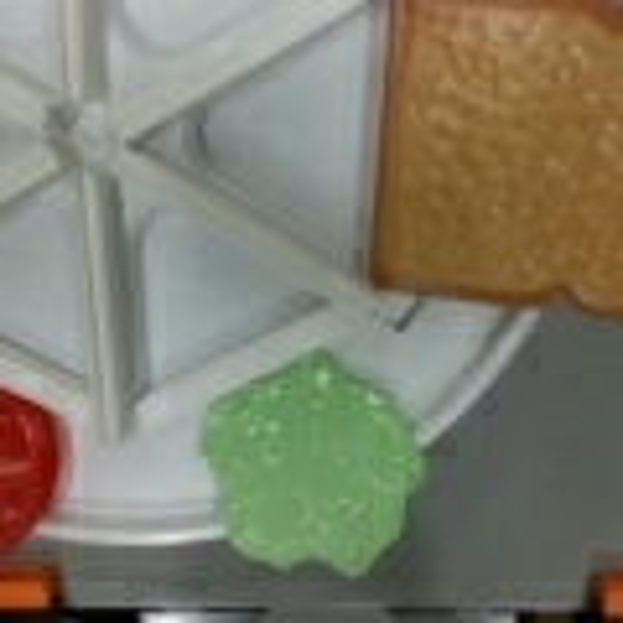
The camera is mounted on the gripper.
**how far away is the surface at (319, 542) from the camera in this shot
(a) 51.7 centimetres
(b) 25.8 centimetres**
(b)

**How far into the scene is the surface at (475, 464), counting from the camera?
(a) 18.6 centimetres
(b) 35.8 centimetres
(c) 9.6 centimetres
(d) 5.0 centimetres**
(b)

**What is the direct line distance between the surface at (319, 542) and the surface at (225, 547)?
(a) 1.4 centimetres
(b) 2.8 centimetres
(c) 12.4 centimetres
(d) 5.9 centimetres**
(c)

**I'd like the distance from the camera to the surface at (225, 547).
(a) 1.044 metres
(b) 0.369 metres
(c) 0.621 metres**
(b)

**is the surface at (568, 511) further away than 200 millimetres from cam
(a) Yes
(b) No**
(a)

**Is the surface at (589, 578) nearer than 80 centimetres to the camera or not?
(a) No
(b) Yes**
(b)

